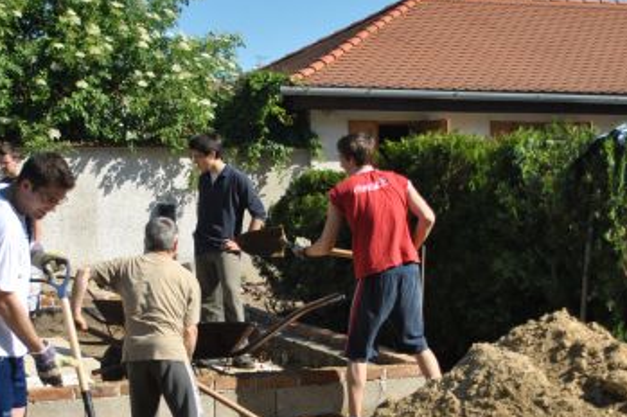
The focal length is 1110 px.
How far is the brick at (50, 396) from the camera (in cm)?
634.8
